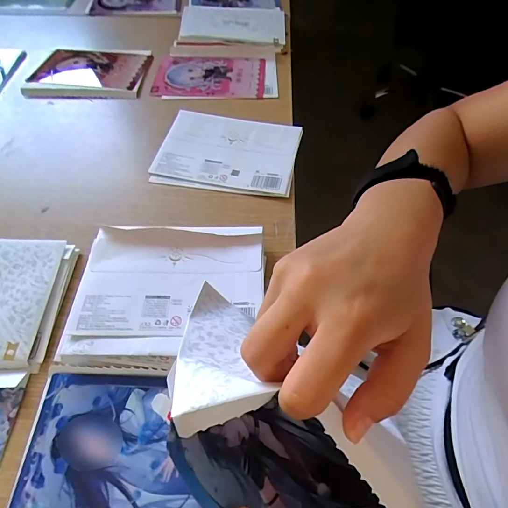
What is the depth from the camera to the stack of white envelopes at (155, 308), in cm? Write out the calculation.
Edges: (74, 299), (262, 299)
Physical size parallel to the image plane ≈ 18.6 cm
Size in pixels = 262 − 74 = 188 px
Focal length ≈ 360 px
Depth = focal length × physical size / size in pixels = 360 × 18.6 / 188 = 35.6 cm
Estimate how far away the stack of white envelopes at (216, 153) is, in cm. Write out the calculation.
Edges: (158, 148), (294, 168)
Physical size parallel to the image plane ≈ 17.8 cm
Size in pixels = √((294 − 158)² + (168 − 148)²) = 137 px
Depth = focal length × physical size / size in pixels = 360 × 17.8 / 137 = 46.8 cm
